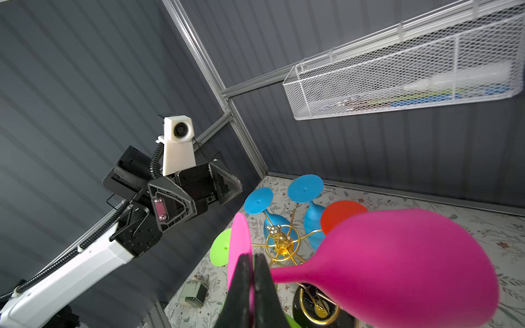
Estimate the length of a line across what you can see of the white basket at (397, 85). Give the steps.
True size ~ 17.1 cm
Edge pixels: (401, 21), (410, 109)
Size in the image = sqrt((410 - 401)**2 + (109 - 21)**2) = 88 px
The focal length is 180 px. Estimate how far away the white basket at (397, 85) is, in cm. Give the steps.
Depth = focal length * true size / size in the image = 180 * 17.1 / 88 = 35.0 cm
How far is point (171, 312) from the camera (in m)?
0.677
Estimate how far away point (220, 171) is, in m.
0.267
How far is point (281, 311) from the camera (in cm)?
6.1
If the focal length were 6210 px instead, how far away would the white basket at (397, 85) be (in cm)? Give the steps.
Depth = focal length * true size / size in the image = 6210 * 17.1 / 88 = 1206.7 cm
